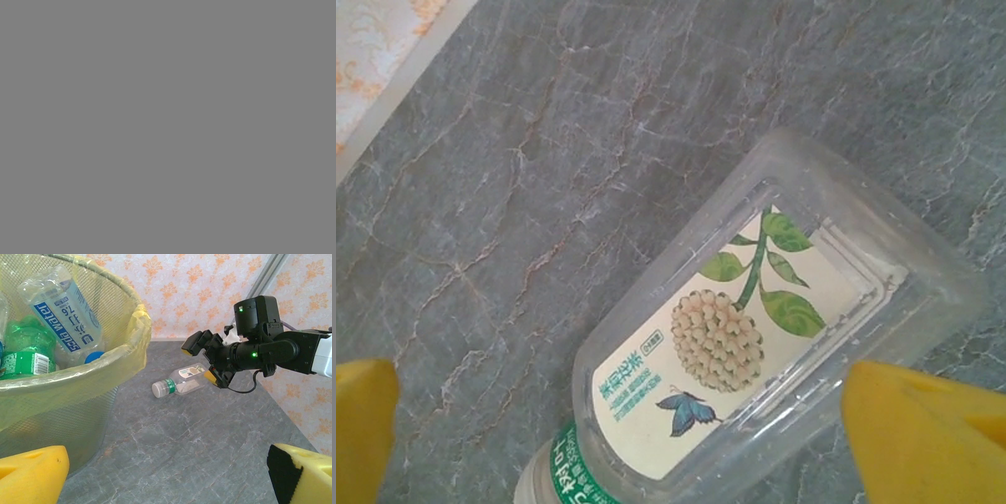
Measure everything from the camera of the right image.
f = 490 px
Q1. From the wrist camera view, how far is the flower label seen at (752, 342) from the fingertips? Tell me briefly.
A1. roughly 31 millimeters

